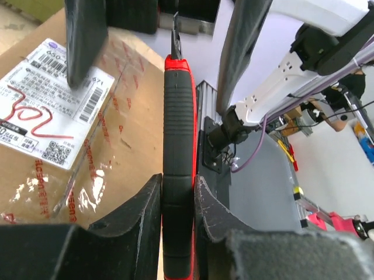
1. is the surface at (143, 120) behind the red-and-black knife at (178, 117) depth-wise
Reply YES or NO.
YES.
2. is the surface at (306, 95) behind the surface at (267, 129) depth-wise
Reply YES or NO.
NO.
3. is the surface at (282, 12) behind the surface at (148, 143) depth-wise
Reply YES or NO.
YES.
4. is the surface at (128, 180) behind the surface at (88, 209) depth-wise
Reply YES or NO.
YES.
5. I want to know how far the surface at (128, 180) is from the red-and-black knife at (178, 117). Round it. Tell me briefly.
I get 11 centimetres.
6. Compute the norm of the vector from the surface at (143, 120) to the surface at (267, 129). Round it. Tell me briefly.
Somewhere around 89 centimetres.
